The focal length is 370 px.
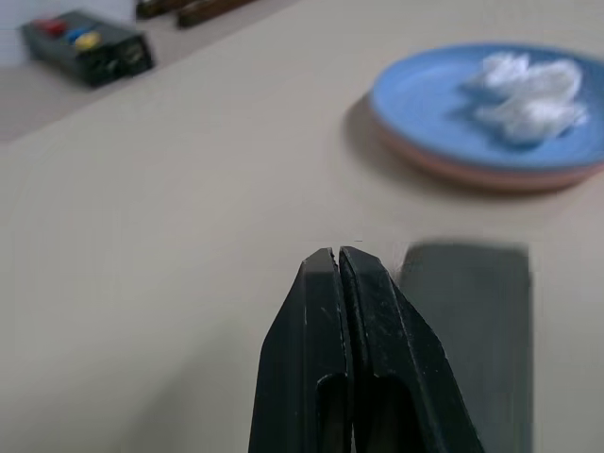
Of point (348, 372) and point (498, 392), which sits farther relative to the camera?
point (498, 392)

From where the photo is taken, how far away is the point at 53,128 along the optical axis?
1.169ft

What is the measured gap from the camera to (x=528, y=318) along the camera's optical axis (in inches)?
6.12

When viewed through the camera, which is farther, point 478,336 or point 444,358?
point 478,336

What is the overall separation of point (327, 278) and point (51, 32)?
52.9 centimetres

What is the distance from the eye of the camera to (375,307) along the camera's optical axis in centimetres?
6.9

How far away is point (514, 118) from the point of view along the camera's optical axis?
25.6 centimetres

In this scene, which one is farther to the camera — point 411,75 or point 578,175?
point 411,75

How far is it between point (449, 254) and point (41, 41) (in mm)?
529

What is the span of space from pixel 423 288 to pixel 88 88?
1.411 feet

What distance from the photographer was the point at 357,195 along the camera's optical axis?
0.246 m

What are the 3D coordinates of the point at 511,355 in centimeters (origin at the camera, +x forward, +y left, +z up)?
(14.3, -8.0, -4.9)

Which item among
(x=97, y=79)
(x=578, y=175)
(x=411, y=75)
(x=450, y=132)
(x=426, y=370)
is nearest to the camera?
(x=426, y=370)

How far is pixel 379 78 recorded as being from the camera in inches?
12.61

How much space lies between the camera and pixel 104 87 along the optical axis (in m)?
0.417

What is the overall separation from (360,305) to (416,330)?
0.011 meters

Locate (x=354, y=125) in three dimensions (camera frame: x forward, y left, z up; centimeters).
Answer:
(30.3, -4.1, 8.4)

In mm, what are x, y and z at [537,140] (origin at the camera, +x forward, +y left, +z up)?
(256, -161, 61)

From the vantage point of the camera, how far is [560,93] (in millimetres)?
261

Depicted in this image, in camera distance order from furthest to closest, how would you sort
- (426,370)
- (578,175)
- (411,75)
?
(411,75), (578,175), (426,370)

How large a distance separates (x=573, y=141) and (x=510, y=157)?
4.7cm

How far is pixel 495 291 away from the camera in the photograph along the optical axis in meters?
0.162

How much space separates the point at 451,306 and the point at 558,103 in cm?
19.5
